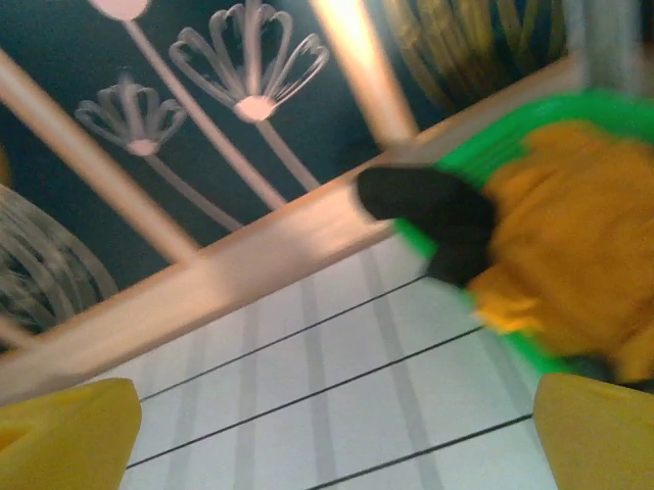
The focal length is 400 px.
From the point at column 332, row 98, how far is the point at column 161, row 53? Report lengths in mm. No need to be exact.
approximately 194 mm
Distance from camera: which is greater, the point at column 603, row 183 or the point at column 68, row 158?
the point at column 68, row 158
Is the point at column 67, row 310 more in the foreground than the point at column 332, row 98? (yes/no)
no
Give the depth of the point at column 435, row 137 relative to the camera. Report lengths in mm. No need to be exact.
approximately 525 mm
So how far away from us is the point at column 161, row 53 in this picture? Report lengths in mm. No need to be exact.
approximately 433 mm
Let me know the depth of the point at column 432, row 102. Report lengths in mm. No need to be exact.
approximately 498 mm
The point at column 68, row 158 to the point at column 67, row 310, how far? Report lengths in mm. No need to be exact.
approximately 278 mm
